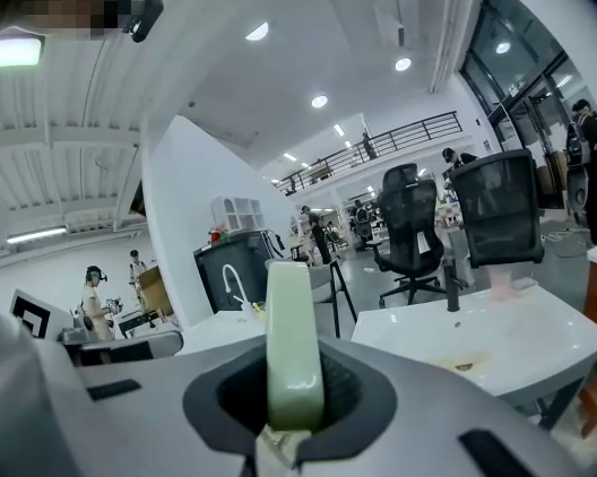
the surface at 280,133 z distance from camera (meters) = 6.356
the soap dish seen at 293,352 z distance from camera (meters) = 0.067
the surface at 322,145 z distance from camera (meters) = 6.627
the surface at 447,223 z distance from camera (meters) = 1.947
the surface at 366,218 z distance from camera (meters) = 4.694
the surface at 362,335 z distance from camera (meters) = 0.525
